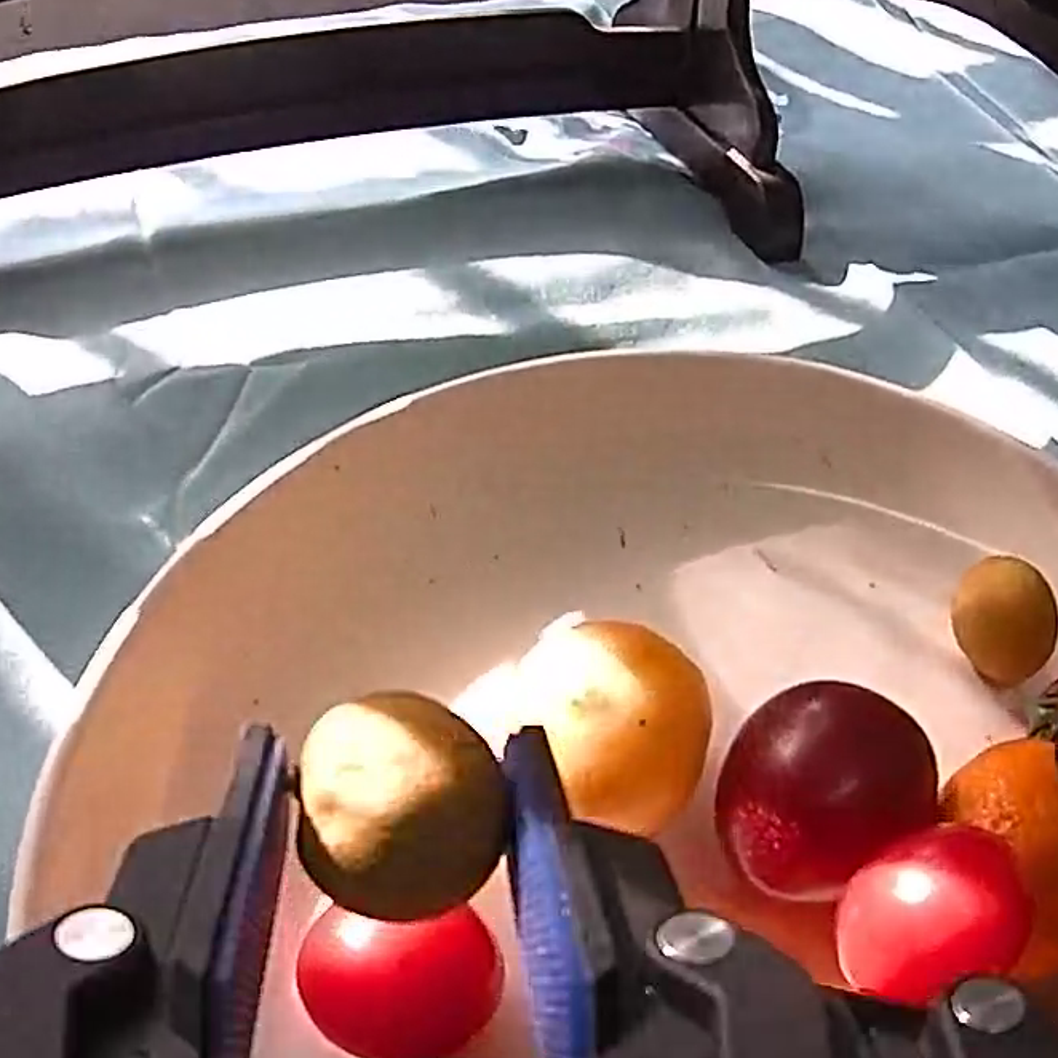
Operator: If a wiper moved rightward across the whole photo, which would it pass later, the small yellow-green fruit near (403, 804) or the dark red plum?
Robot: the dark red plum
Operator: Cropping steadily from the left border, which object starts losing pixels first: the small yellow-green fruit near (403, 804) or the dark red plum?
Robot: the small yellow-green fruit
